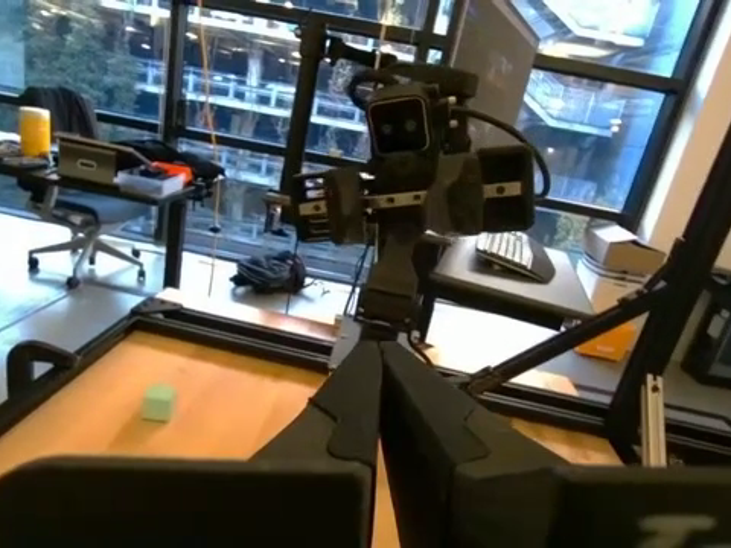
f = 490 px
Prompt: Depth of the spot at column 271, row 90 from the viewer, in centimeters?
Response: roughly 337.2 cm

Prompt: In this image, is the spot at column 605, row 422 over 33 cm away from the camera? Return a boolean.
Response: true

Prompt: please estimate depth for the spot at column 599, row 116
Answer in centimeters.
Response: roughly 340.3 cm

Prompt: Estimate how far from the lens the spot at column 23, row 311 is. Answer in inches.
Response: roughly 94.1 in

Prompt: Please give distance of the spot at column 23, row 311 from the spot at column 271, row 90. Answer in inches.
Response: roughly 81.7 in

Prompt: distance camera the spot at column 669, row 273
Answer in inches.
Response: roughly 25.9 in

